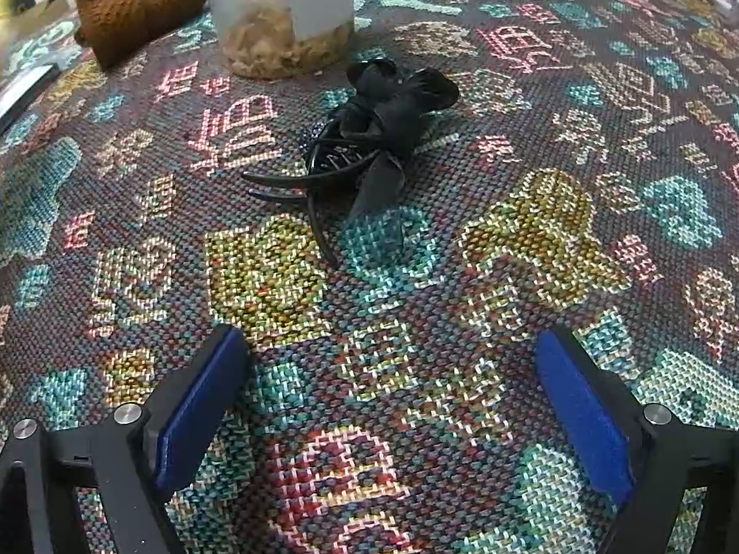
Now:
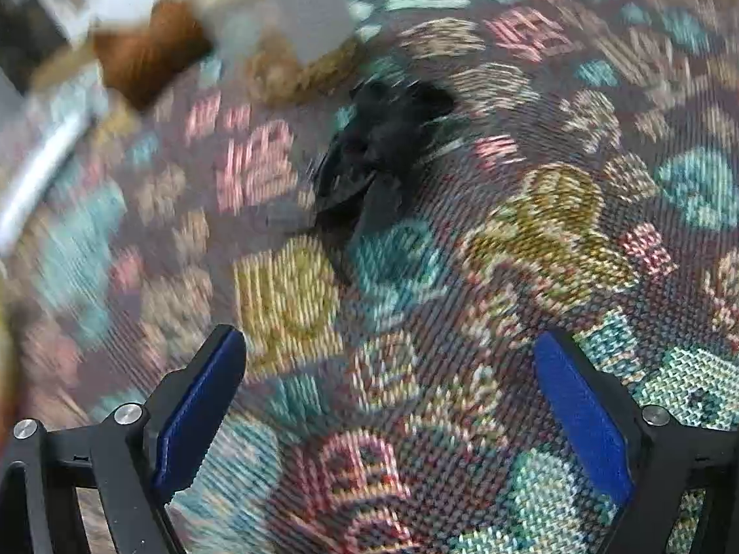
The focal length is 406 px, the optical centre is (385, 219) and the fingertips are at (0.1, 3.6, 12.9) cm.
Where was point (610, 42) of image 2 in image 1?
[597, 67]
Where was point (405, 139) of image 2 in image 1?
[410, 122]
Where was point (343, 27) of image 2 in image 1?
[343, 10]
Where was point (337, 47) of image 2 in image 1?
[331, 30]
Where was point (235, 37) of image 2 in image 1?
[219, 8]
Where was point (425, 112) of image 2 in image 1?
[430, 100]
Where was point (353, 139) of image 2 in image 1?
[354, 115]
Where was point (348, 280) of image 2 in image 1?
[336, 263]
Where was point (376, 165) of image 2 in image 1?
[379, 143]
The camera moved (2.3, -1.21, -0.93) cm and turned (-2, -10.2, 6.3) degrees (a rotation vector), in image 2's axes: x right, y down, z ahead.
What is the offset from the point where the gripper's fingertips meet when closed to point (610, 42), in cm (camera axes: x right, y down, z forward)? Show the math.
In image 1: (597, 67)
Lens distortion: too large to triangulate
Depth ≈ 18.7 cm
Right of the camera ≈ 12.7 cm
Down from the camera ≈ -10.0 cm
Offset = (right, down, depth) - fingertips = (12.7, -10.0, 18.7) - (0.1, 3.6, 12.9) = (12.6, -13.6, 5.8) cm
Between the fingers? no
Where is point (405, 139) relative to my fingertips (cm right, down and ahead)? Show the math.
In image 1: (410, 122)
Lens distortion: small
With the camera's turn undone = (410, 122) rotated by (2, 10.2, -6.3) degrees = (472, 98)
Disparity in x = 472 - 405 = 67 px
Pixels from centre = 472 - 385 = 87 px
Depth = (focal length * move right - pixels from centre * move ahead) / disparity = (406 * 2.3 - 87 * (-0.93)) / 67 = (933.8 - (-80.91)) / 67 = 1014.71 / 67 = 15.1 cm
Right of the camera = (x - centre x) * depth / focal length = (405 - 385) * 15.1 / 406 = 0.7 cm
Down from the camera = (y - centre y) * depth / focal length = (139 - 219) * 15.1 / 406 = -3.0 cm
Offset = (right, down, depth) - fingertips = (0.7, -3.0, 15.1) - (0.1, 3.6, 12.9) = (0.6, -6.6, 2.2) cm
Between the fingers? no
